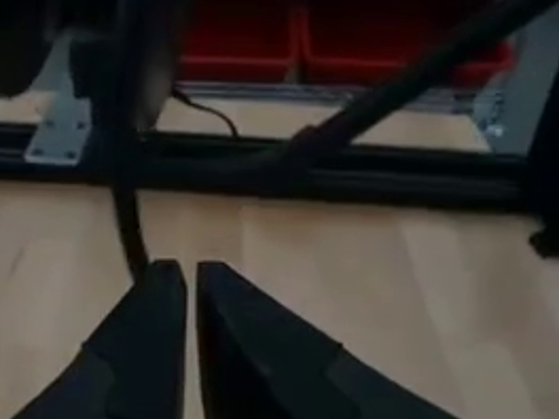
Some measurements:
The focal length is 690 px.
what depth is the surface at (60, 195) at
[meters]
Roughly 0.571 metres from the viewpoint.
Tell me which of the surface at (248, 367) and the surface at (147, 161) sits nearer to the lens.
The surface at (248, 367), it seems.
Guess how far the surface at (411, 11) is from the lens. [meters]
Somewhere near 2.045 metres.
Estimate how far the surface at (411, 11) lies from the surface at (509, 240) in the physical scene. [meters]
I get 1.572 metres.
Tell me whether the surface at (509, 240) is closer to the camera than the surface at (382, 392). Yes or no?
No
